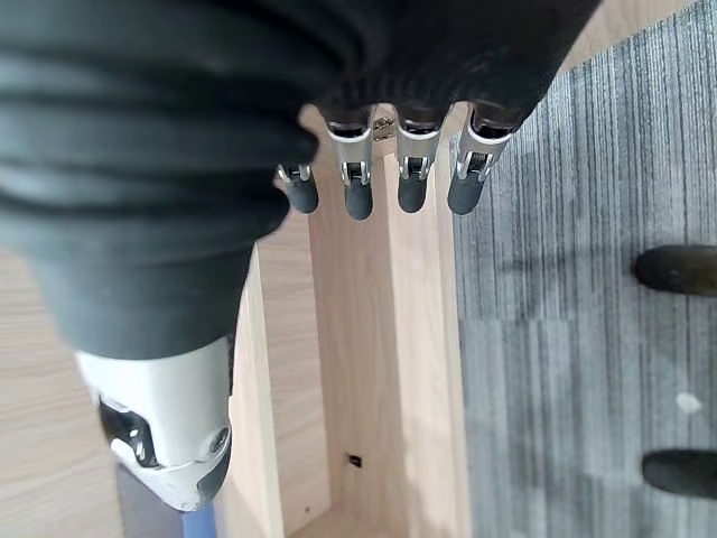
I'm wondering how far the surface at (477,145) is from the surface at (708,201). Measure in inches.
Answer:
21.8
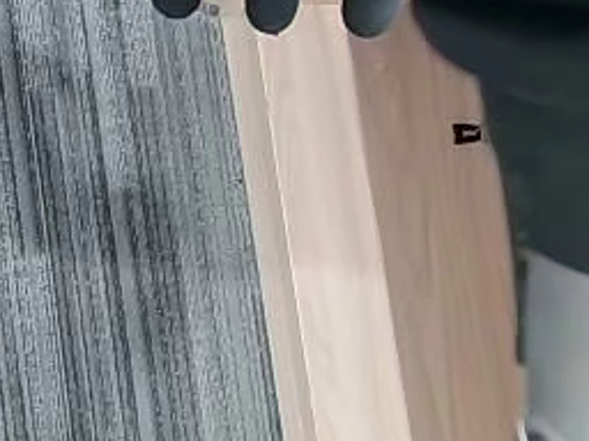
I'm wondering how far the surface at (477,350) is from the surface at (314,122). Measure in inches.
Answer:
11.3
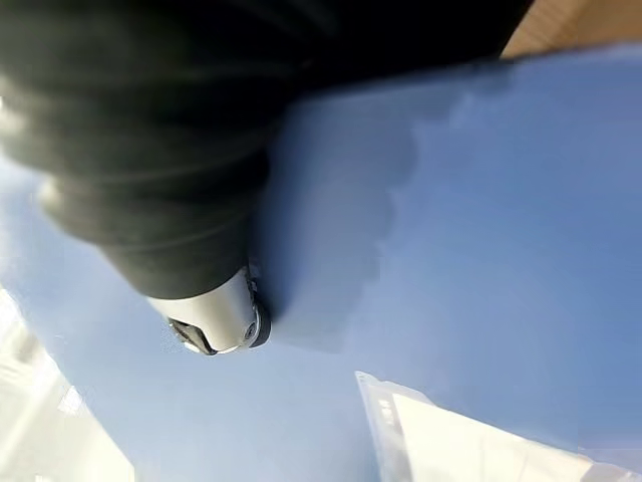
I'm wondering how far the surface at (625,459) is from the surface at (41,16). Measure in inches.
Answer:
12.9
